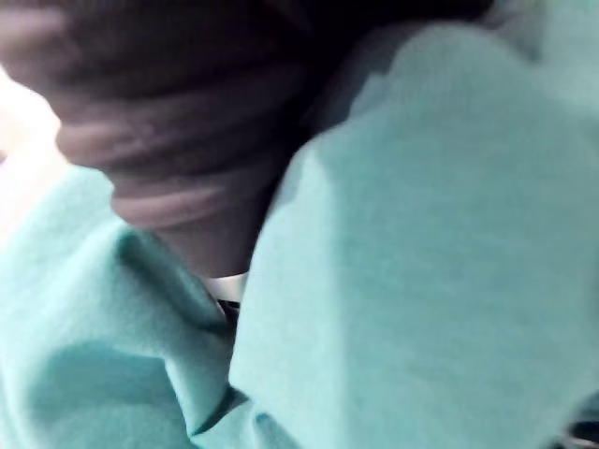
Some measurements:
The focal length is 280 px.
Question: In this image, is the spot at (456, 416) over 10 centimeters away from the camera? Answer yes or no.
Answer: No.

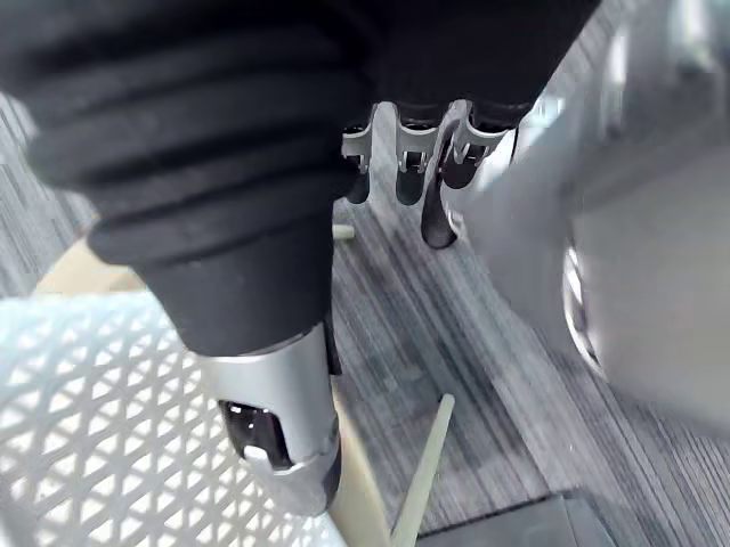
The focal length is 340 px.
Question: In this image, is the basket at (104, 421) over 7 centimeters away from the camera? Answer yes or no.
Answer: Yes.

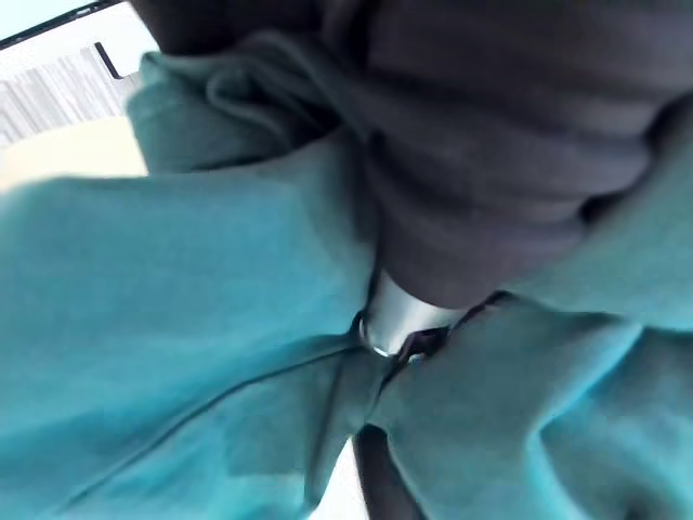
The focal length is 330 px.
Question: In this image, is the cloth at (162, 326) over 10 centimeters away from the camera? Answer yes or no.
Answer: No.

